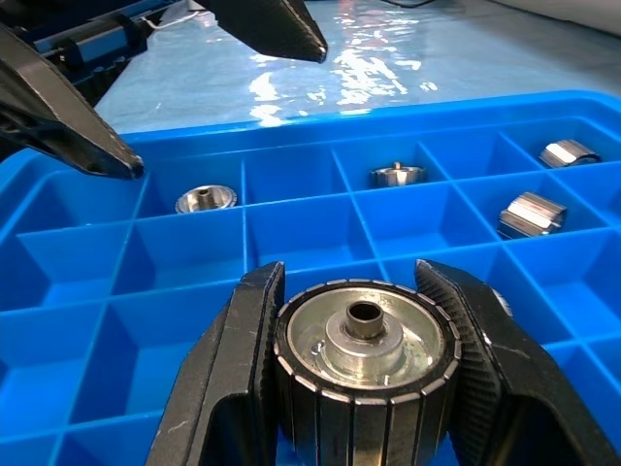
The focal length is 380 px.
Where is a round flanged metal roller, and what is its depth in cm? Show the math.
Pixel: (367, 349)
Edge pixels: (277, 372), (455, 372)
Size in the image = 455 - 277 = 178 px
True size ≈ 3.0 cm
Depth = focal length × true size / size in the image = 380 × 3.0 / 178 = 6.4 cm
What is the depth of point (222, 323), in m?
0.070
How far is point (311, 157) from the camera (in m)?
0.227
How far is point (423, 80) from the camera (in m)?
0.432
